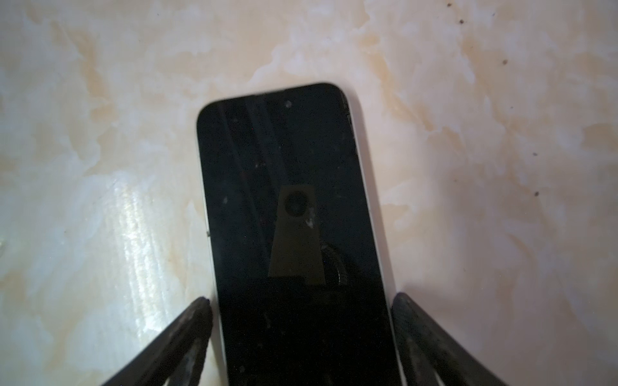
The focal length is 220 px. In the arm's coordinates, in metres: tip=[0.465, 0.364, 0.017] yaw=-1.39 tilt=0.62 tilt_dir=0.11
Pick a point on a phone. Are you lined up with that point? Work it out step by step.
Phone: at (305, 317)
Going straight down, the gripper lands at: (297, 306)
Error right in the image ≈ 0.003 m
Error up in the image ≈ -0.004 m
Image right, in the arm's axes = (cos(yaw), sin(yaw)) = (cos(-1.39), sin(-1.39)) = (0.180, -0.984)
Image up, in the arm's axes = (-sin(yaw), cos(yaw)) = (0.984, 0.180)
Move = error right * image right + error up * image up = 0.003 * (0.180, -0.984) + (-0.004) * (0.984, 0.180) = (-0.003, -0.004) m
New position = tip + move = (0.465, 0.364) + (-0.003, -0.004) = (0.462, 0.360) m
Distance to move = sqrt((-0.003)^2 + (-0.004)^2) = 0.005 m
Lined up (within 0.02 m)? 0.005 < 0.02, so yes
